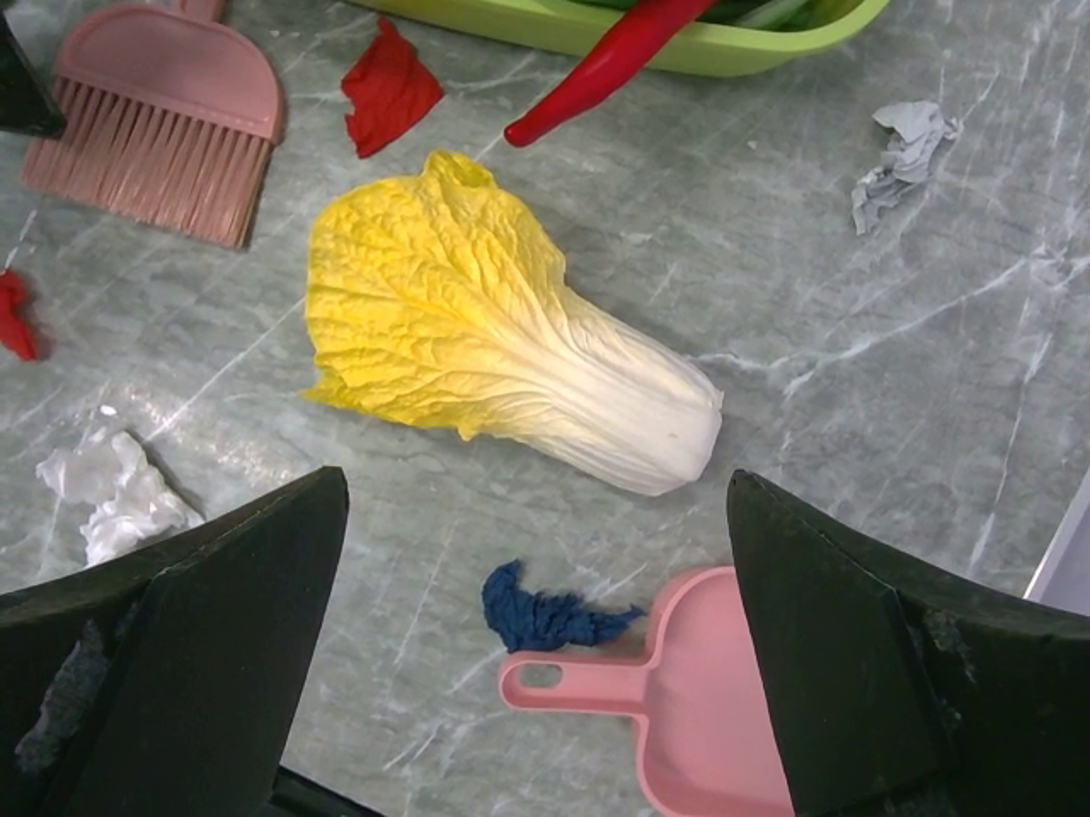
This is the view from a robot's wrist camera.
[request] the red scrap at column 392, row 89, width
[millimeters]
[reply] 55 mm
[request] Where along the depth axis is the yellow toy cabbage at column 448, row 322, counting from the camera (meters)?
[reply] 0.281 m
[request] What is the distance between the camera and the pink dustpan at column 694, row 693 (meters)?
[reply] 0.378 m
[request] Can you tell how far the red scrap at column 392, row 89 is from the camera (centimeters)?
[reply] 36.7 cm
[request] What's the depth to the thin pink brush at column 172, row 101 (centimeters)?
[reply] 35.8 cm
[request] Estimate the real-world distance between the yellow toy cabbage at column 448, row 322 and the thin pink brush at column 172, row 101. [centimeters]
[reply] 22.2 cm
